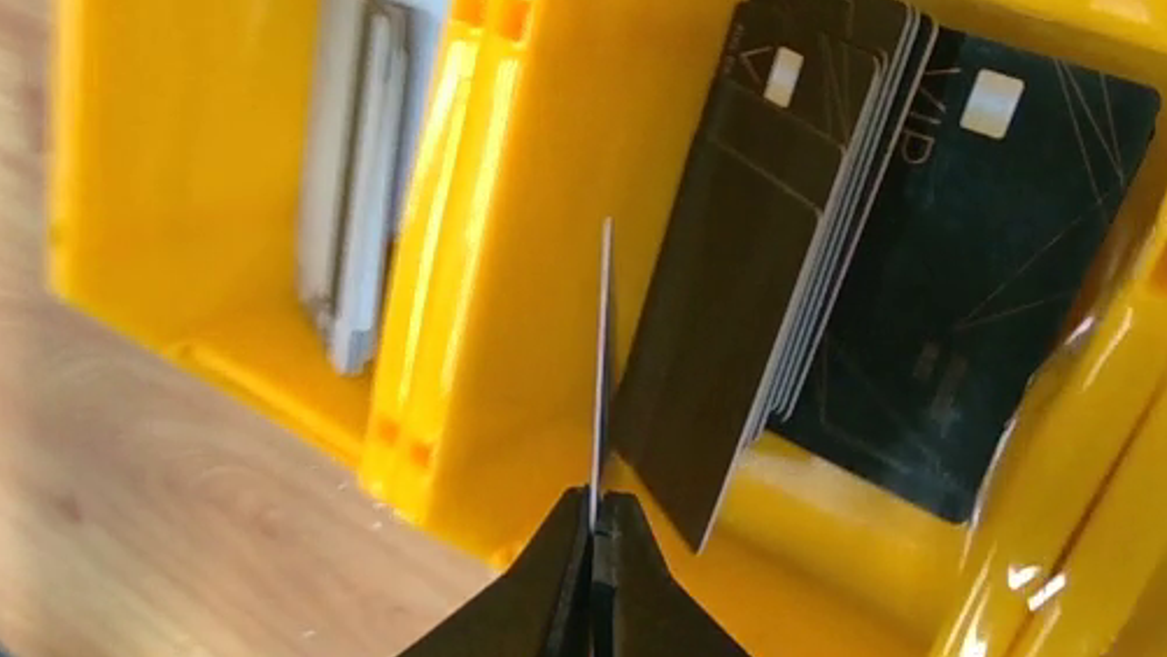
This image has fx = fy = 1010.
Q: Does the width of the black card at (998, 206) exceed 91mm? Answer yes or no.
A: no
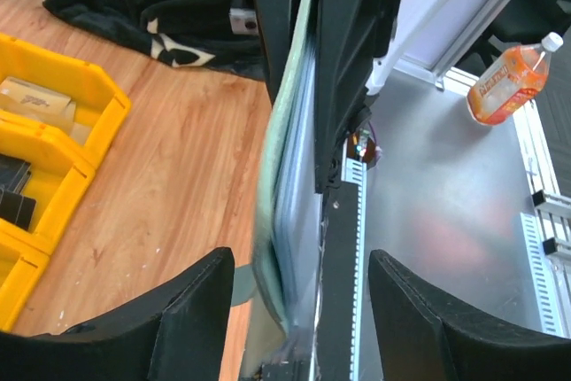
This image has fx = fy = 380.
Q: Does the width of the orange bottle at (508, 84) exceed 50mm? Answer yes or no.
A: yes
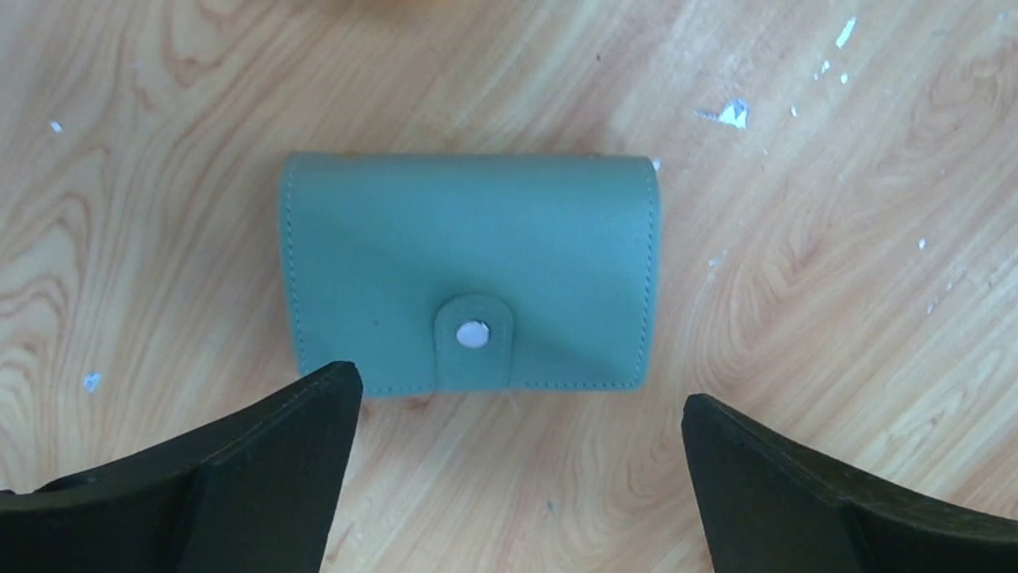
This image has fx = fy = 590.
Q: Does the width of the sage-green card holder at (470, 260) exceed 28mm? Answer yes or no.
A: yes
